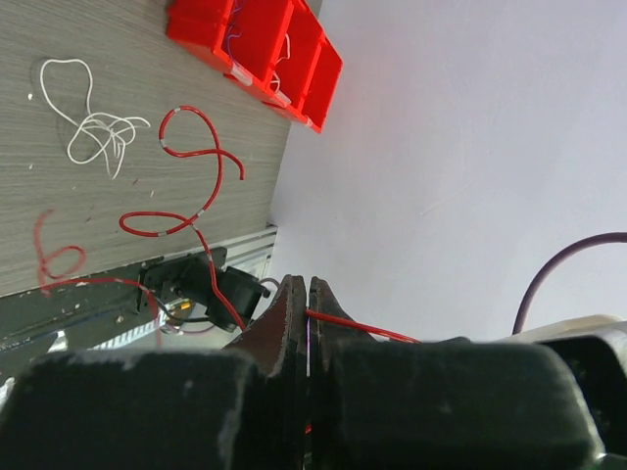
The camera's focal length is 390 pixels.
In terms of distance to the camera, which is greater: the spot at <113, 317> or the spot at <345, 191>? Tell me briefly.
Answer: I'd go with the spot at <345, 191>.
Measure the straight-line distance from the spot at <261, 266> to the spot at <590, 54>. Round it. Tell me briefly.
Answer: Looks like 74cm.
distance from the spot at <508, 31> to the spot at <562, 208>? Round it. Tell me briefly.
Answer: The distance is about 33cm.
